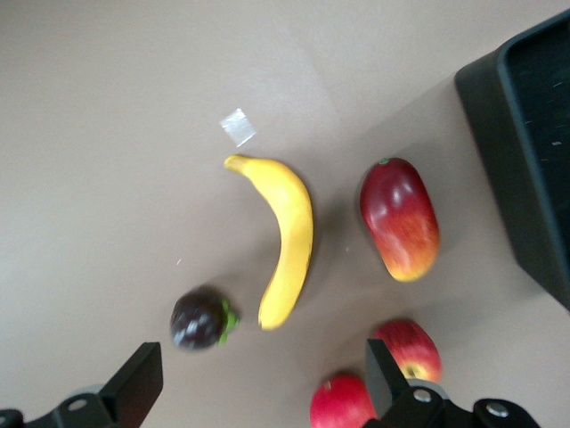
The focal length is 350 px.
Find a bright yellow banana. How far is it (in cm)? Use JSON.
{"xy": [287, 236], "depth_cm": 34.0}
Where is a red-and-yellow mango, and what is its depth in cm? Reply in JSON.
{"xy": [401, 218], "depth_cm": 30.4}
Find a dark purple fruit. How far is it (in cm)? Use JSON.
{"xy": [198, 317], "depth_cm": 35.2}
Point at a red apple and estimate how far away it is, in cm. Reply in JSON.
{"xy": [410, 347], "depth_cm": 33.9}
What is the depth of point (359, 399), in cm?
37.5
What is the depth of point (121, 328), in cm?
41.5
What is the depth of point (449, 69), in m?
0.32
